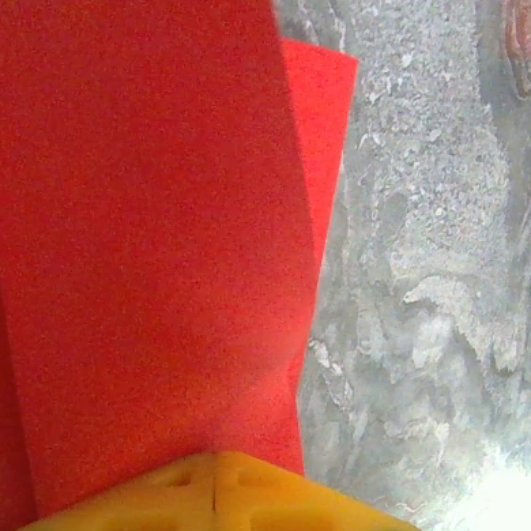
Input: how far the paper at (127, 226) from gripper fingers
I need it in mm. Tell me briefly.
Output: The paper at (127, 226) is located 51 mm from the end effector's fingertips.
